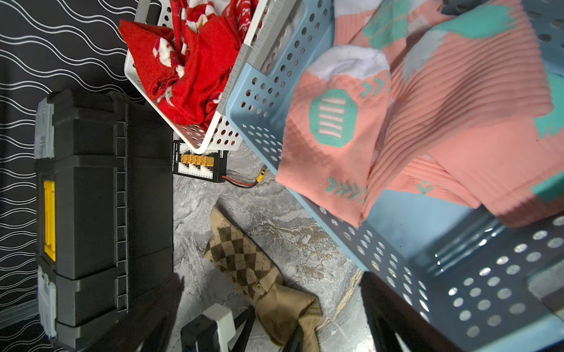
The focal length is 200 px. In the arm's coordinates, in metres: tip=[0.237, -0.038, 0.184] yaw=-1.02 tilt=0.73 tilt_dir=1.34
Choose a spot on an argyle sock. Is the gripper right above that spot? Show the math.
Argyle sock: pixel (244, 262)
Spot straight below the gripper: (331, 237)
Error right in the picture: about -0.161 m
Error up in the picture: about -0.078 m
Picture right, in the arm's axes = (cos(yaw), sin(yaw)) = (cos(-1.02), sin(-1.02)) = (0.523, -0.852)
Picture up, in the arm's axes = (-sin(yaw), cos(yaw)) = (0.852, 0.523)
Move = error right * picture right + error up * picture up = -0.161 * (0.523, -0.852) + (-0.078) * (0.852, 0.523) = (-0.151, 0.096) m
Target = tip + move = (0.237, -0.038) + (-0.151, 0.096) = (0.086, 0.058) m
Length of the move = sqrt((-0.151)^2 + 0.096^2) = 0.179 m
Lined up (within 0.02 m)? 0.179 >= 0.02, so no
